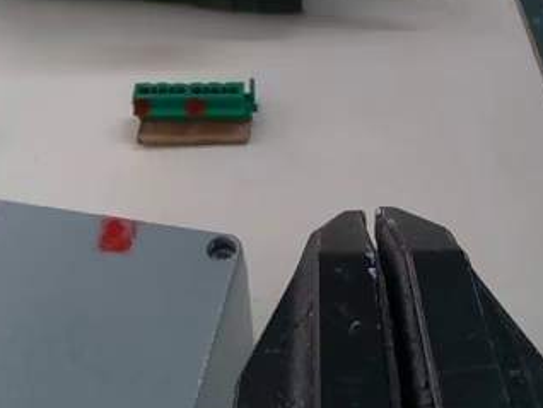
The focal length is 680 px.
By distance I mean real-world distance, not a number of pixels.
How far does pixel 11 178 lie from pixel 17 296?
0.108m

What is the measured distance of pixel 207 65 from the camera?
0.980ft

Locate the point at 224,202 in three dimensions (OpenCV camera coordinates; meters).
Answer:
(-0.017, -0.001, 0.255)

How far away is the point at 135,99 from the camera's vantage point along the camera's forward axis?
0.868 ft

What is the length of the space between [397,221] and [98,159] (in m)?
0.205

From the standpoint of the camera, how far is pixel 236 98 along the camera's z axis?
264 mm

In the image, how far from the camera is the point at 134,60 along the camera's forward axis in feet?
0.992

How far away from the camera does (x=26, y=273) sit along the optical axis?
173 mm

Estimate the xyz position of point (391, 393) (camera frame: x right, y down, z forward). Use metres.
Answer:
(0.011, 0.018, 0.062)

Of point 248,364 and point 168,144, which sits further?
point 168,144

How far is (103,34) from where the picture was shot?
0.314 metres

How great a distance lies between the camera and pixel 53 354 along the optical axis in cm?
15.9

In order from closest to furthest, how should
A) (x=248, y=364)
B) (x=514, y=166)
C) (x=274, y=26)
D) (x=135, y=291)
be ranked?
(x=248, y=364), (x=135, y=291), (x=514, y=166), (x=274, y=26)

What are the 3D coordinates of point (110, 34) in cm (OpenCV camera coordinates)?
(-7.5, -7.9, 31.3)

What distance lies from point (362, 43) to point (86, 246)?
0.179 m

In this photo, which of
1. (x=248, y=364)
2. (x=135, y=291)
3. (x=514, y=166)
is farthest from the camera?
(x=514, y=166)

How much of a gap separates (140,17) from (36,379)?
0.686 feet

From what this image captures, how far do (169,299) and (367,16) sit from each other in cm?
20.3

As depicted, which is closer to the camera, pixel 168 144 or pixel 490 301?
pixel 490 301

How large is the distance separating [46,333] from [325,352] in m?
0.115

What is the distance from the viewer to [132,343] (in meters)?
0.160

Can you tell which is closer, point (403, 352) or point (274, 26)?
point (403, 352)

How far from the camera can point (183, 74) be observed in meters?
0.296
